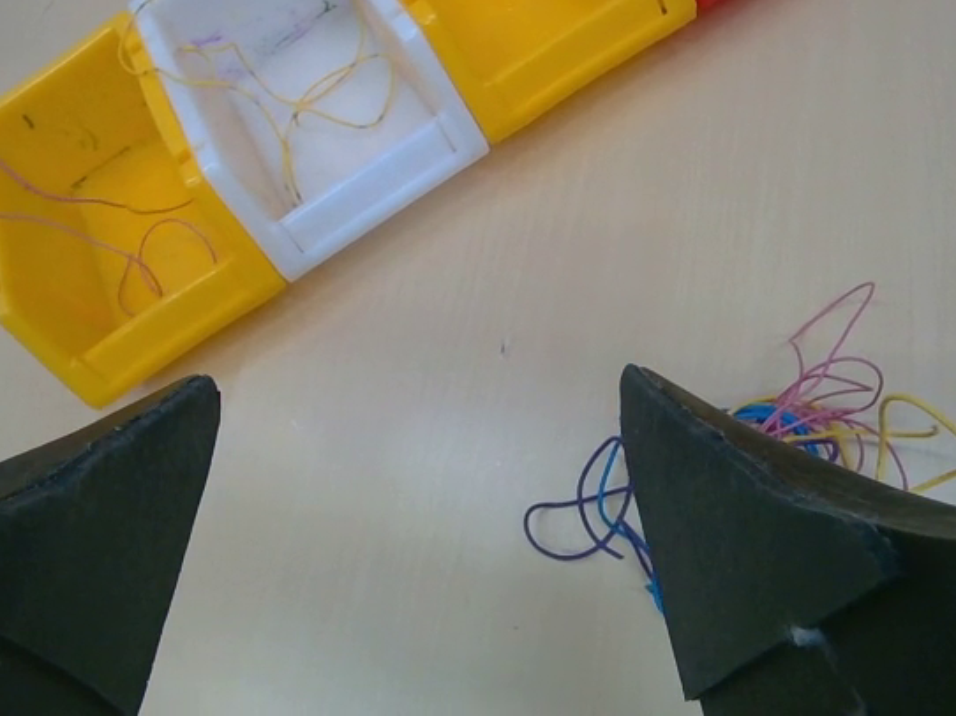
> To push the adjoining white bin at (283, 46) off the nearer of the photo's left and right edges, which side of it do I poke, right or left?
Right.
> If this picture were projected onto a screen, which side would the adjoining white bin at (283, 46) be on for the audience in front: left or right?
Left.
